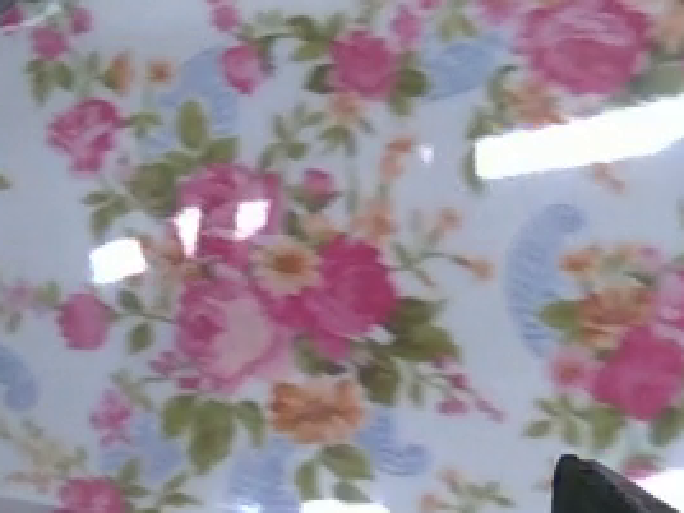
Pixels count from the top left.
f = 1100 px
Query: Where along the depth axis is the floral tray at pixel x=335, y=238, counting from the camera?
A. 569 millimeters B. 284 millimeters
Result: B. 284 millimeters
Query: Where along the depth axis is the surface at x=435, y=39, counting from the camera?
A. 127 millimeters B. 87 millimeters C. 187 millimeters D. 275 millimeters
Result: D. 275 millimeters
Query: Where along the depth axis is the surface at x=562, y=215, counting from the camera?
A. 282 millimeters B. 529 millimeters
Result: A. 282 millimeters
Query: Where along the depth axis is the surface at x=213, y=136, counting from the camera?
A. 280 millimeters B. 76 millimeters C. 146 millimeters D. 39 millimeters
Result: A. 280 millimeters
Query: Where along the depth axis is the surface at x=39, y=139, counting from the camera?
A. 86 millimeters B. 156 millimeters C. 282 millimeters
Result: C. 282 millimeters
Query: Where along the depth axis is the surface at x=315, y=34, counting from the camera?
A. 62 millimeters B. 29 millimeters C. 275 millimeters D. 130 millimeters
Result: C. 275 millimeters
